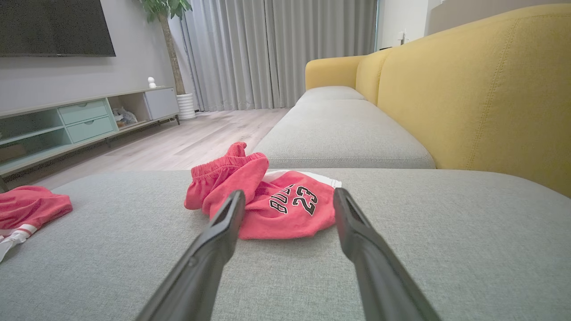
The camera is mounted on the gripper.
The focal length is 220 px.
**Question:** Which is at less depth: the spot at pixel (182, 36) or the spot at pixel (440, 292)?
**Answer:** The spot at pixel (440, 292).

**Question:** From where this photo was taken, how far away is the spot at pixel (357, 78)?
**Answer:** Approx. 2.36m.

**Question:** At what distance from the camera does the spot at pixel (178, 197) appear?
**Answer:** Approx. 0.38m.

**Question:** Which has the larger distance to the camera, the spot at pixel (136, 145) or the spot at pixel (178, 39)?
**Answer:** The spot at pixel (178, 39).

